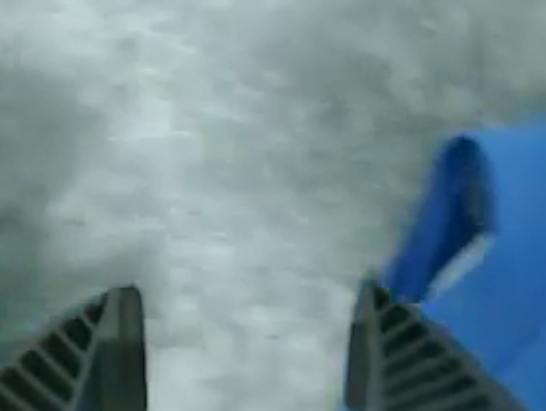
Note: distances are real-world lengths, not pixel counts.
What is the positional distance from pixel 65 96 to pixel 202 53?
0.113ft

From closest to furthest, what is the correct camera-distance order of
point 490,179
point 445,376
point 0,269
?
point 445,376 < point 490,179 < point 0,269

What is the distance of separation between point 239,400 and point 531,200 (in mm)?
80

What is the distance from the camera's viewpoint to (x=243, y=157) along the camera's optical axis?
20.8 cm

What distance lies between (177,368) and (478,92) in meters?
0.095

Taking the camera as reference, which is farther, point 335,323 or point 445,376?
point 335,323

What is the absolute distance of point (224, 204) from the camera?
0.682ft

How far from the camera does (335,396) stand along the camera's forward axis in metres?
0.207

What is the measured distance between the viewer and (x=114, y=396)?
0.120m

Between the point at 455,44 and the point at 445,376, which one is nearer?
the point at 445,376

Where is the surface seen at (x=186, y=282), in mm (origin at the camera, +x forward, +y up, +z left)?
(207, -18, 20)

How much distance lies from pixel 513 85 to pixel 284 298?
73mm

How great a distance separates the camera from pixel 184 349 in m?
0.206

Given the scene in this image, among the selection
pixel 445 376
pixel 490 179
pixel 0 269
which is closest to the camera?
pixel 445 376

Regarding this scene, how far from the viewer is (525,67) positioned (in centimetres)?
21.1

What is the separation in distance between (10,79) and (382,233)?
0.096 m

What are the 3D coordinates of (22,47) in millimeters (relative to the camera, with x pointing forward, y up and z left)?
(208, 38, 60)

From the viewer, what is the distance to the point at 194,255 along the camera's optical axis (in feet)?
0.680

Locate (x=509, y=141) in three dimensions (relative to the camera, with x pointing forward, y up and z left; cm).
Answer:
(17.5, 1.2, -4.6)

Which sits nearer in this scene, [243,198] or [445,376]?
[445,376]

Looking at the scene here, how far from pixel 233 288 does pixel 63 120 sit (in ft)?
0.187

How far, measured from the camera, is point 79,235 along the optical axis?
20.7 centimetres

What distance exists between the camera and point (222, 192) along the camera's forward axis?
0.682 feet
